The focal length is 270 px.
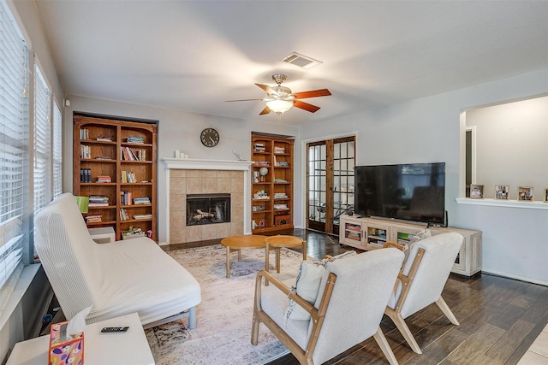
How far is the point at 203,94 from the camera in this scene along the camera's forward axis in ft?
13.5

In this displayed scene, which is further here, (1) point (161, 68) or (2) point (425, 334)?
(1) point (161, 68)

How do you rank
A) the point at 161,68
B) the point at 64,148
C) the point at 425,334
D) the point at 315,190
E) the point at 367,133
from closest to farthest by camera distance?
the point at 425,334
the point at 161,68
the point at 64,148
the point at 367,133
the point at 315,190

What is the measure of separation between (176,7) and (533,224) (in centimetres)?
441

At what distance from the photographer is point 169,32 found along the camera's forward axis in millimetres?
2357

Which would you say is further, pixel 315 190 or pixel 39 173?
pixel 315 190

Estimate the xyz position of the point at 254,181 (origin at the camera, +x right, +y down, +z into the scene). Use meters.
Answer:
(-0.45, -0.02, 6.32)

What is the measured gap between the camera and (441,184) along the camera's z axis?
3.78m

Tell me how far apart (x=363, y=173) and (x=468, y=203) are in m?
1.58

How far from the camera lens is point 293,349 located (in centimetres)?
162

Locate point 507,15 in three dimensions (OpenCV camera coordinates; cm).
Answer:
(180, -129, 211)

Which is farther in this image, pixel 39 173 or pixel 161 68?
pixel 161 68

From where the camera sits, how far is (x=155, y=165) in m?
5.04

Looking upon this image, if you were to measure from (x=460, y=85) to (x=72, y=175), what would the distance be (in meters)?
5.85

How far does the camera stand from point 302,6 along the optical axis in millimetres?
1995

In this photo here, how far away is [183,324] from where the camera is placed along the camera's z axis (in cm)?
232

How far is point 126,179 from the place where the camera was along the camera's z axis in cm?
485

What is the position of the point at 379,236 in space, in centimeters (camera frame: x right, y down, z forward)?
(172, 88, 445)

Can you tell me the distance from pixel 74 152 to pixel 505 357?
5.65 meters

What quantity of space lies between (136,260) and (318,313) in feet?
6.51

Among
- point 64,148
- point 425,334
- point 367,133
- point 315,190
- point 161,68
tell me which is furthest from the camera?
point 315,190

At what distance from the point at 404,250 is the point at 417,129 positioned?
2.75 meters

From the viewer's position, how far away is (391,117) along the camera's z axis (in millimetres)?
4680
